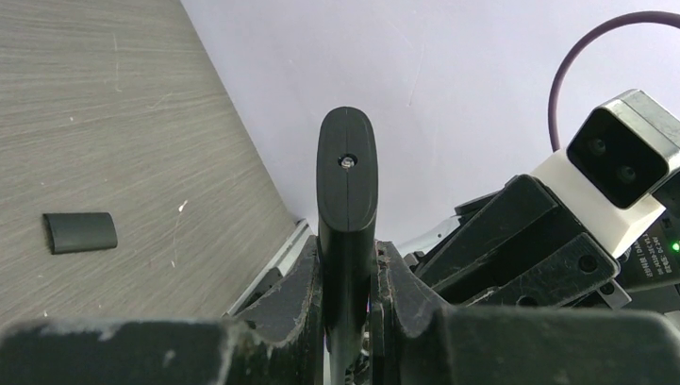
Seen from the camera, pixel (540, 150) lies at a depth of 76 centimetres.
Seen from the camera, pixel (645, 38) lies at a depth of 68 centimetres.
Seen from the camera, pixel (441, 132) lies at a depth of 79 centimetres.
Seen from the camera, pixel (483, 217) lies at a depth of 20 centimetres.
Seen from the camera, pixel (190, 107) lies at a depth of 67 centimetres.
Seen from the camera, pixel (530, 236) lies at a depth of 19 centimetres.
